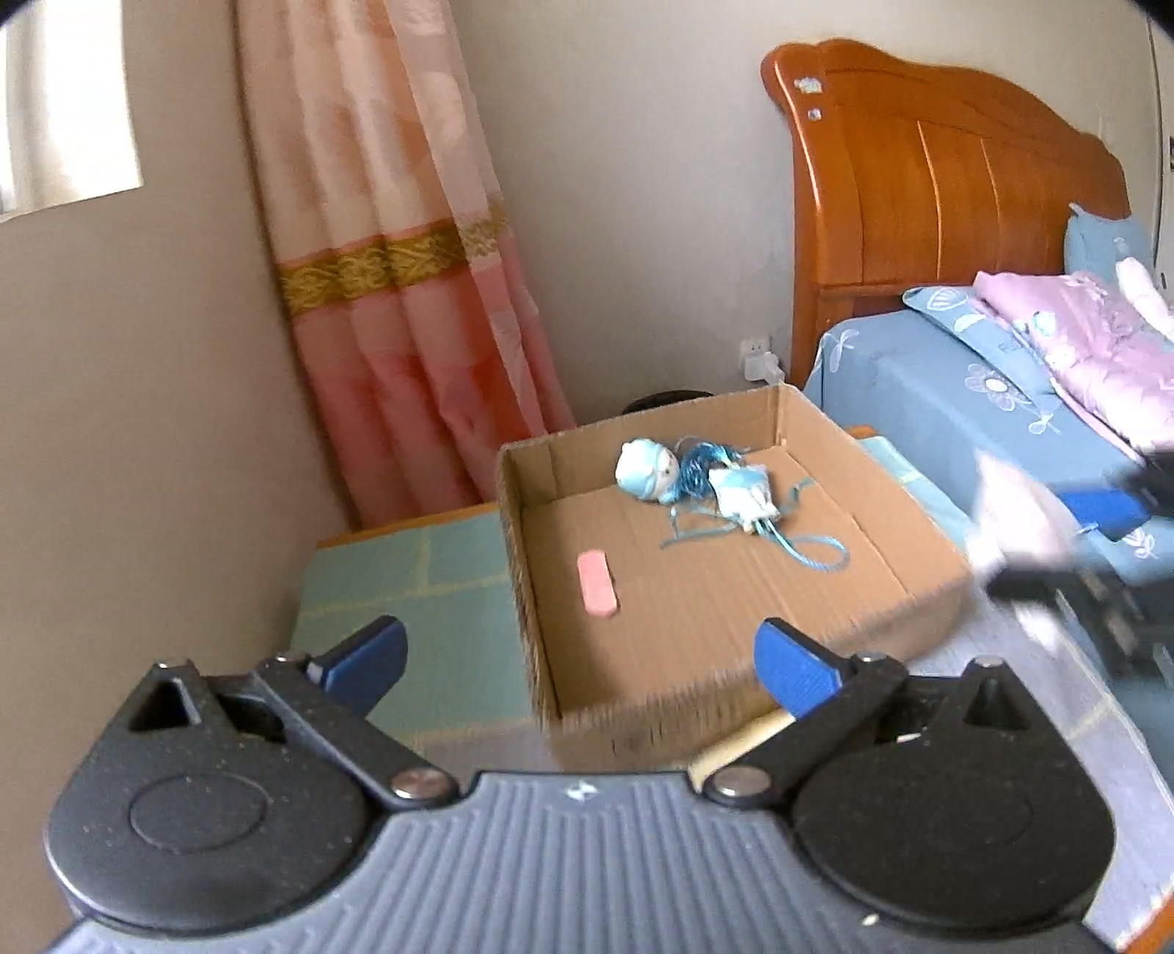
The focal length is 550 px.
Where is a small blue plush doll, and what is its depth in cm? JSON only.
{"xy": [650, 470], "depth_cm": 40.5}
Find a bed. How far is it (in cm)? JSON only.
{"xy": [954, 412], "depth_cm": 70.9}
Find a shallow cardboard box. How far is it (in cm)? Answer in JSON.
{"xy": [734, 639], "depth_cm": 31.4}
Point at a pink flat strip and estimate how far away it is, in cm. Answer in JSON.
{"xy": [599, 584], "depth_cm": 36.4}
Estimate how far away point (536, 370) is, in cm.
84.5
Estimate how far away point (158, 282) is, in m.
0.294
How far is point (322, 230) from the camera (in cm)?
53.0
